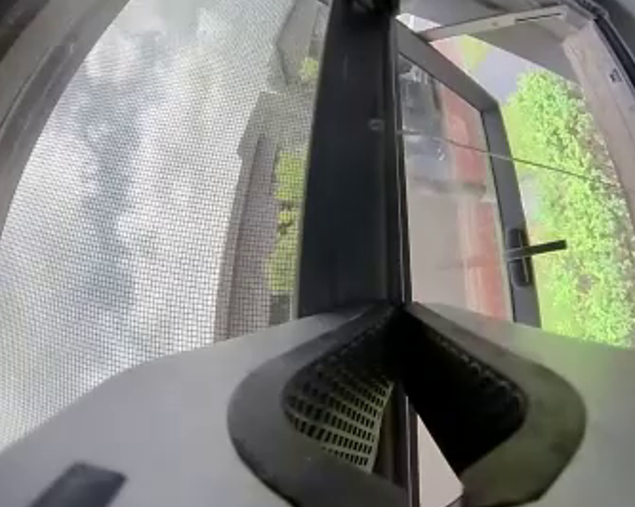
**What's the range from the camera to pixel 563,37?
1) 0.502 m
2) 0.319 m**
2) 0.319 m

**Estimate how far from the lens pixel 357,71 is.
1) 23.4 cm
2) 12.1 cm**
2) 12.1 cm

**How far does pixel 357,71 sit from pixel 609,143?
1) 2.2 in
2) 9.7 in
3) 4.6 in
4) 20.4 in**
4) 20.4 in

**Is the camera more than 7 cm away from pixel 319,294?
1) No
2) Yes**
2) Yes

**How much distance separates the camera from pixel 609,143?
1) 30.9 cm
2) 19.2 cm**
1) 30.9 cm

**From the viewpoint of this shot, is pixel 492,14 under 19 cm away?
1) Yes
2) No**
2) No

